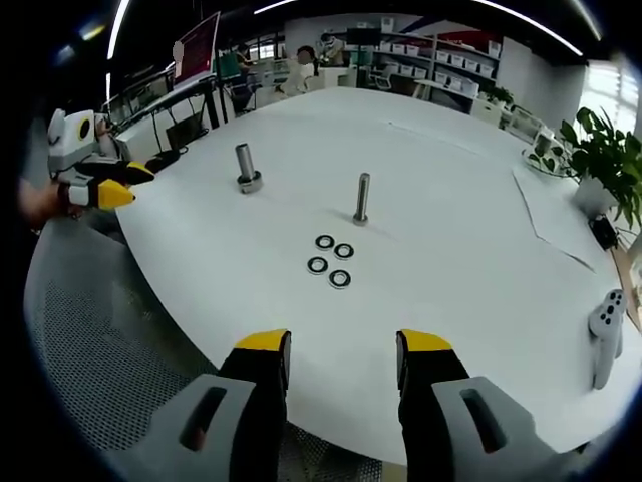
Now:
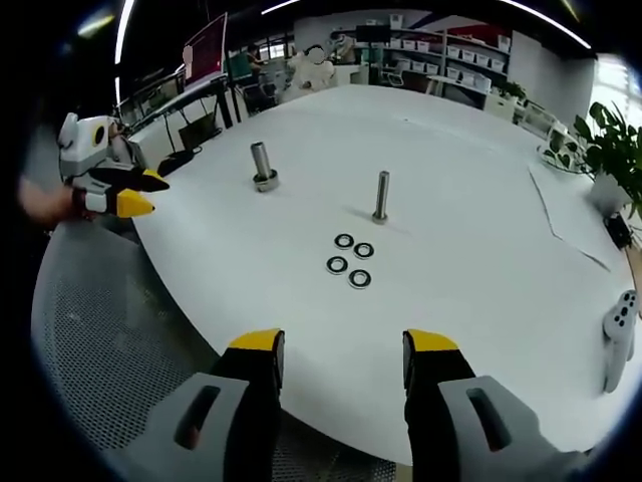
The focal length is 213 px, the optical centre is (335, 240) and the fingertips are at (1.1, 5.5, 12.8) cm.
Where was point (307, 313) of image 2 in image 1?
[290, 314]
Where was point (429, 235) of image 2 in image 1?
[410, 237]
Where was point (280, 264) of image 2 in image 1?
[262, 265]
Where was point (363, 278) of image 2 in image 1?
[343, 278]
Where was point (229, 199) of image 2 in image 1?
[213, 199]
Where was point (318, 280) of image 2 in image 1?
[300, 281]
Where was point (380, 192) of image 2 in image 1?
[361, 194]
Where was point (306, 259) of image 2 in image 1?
[288, 261]
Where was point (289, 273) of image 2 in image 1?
[271, 274]
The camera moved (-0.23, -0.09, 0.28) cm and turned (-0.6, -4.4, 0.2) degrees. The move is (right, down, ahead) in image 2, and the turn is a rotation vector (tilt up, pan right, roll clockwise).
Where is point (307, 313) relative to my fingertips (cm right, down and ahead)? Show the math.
In image 1: (290, 314)
Lens distortion: small
With the camera's turn undone = (290, 314) rotated by (0.6, 4.4, -0.2) degrees = (307, 311)
Disparity in y = 311 − 313 = -2 px, too small to triangulate
Depth by eye ≈ 16.6 cm
Right of the camera ≈ -2.3 cm
Down from the camera ≈ 6.0 cm
Offset = (right, down, depth) − fingertips = (-2.3, 6.0, 16.6) − (1.1, 5.5, 12.8) = (-3.4, 0.5, 3.8) cm
Would closing now pinch that exact spot? no
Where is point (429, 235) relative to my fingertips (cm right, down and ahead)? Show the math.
In image 1: (410, 237)
Lens distortion: small
With the camera's turn undone = (410, 237) rotated by (0.6, 4.4, -0.2) degrees = (429, 234)
Disparity in y = 234 − 235 = -1 px, too small to triangulate
Depth by eye ≈ 21.2 cm
Right of the camera ≈ 10.0 cm
Down from the camera ≈ -0.5 cm
Offset = (right, down, depth) − fingertips = (10.0, -0.5, 21.2) − (1.1, 5.5, 12.8) = (8.9, -6.0, 8.4) cm
Would closing now pinch that exact spot? no
